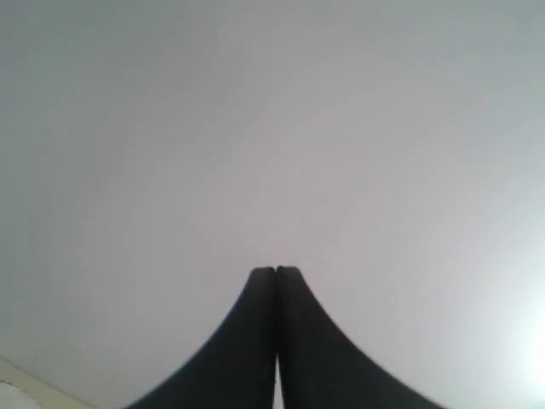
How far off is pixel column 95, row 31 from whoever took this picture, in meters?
Estimated at 0.531 meters.
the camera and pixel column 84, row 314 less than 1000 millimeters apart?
Yes
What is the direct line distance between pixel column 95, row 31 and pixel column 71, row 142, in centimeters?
15.1 centimeters or so.
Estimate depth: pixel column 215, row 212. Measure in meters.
0.611 meters.
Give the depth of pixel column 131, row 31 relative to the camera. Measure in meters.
I'd estimate 0.533 meters.
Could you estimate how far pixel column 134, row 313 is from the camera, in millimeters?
Roughly 655 millimeters.
